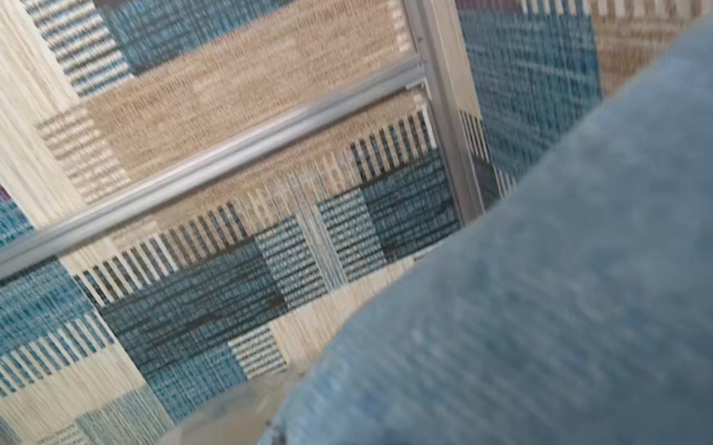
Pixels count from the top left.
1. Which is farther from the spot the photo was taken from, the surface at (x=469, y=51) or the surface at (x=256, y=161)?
surface at (x=256, y=161)
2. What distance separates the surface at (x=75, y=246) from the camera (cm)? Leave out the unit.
61.2
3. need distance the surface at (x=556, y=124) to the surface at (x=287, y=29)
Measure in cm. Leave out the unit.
34.3
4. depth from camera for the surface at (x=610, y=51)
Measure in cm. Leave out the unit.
34.1
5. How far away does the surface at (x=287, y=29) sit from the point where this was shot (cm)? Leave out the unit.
58.7
